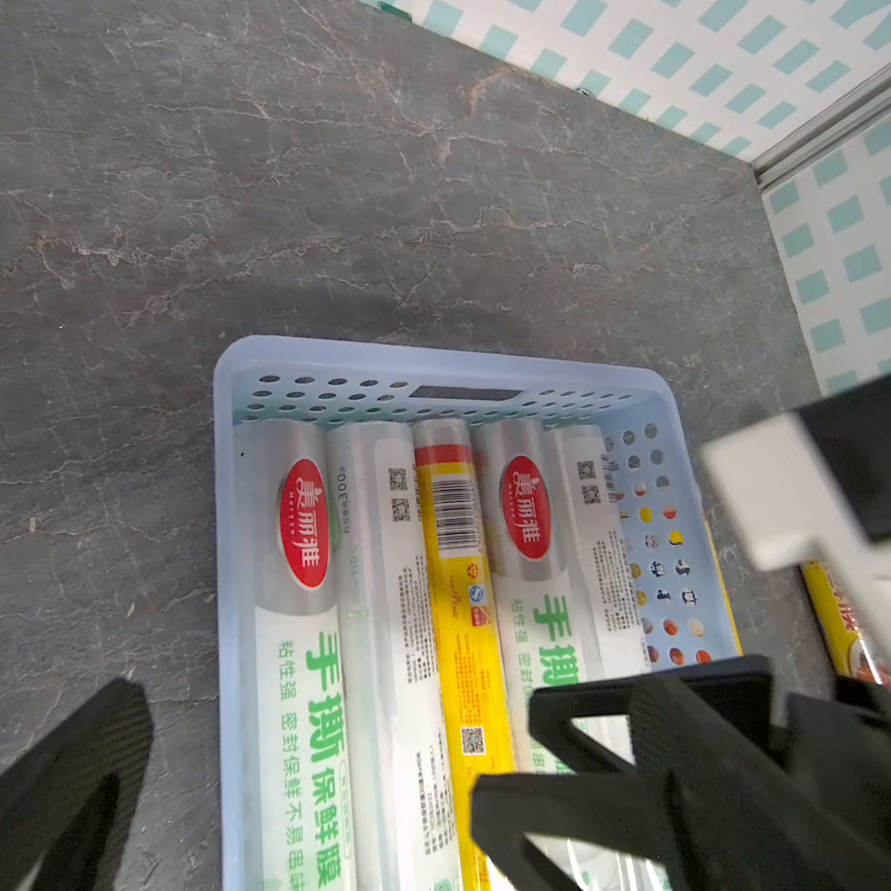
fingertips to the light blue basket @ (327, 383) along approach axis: 14.2 centimeters
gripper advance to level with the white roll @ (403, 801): 5.8 centimeters
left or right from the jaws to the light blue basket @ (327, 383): left
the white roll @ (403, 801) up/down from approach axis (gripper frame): down 13.4 centimeters
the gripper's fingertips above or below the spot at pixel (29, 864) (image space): above
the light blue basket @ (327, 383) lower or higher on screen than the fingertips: higher
